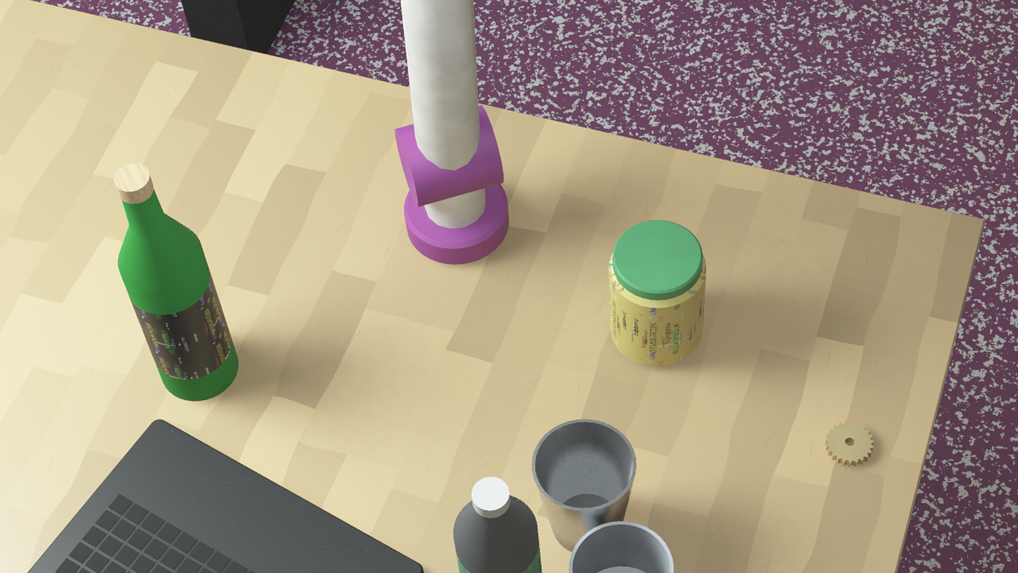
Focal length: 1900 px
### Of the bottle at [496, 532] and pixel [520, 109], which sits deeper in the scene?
Pixel [520, 109].

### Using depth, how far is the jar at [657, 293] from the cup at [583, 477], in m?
0.18m.

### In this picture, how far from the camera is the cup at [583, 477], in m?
1.72m.

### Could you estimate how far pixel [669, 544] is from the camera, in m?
1.71m.

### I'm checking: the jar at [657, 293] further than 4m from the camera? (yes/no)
No.

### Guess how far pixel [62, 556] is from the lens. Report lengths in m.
1.72m.

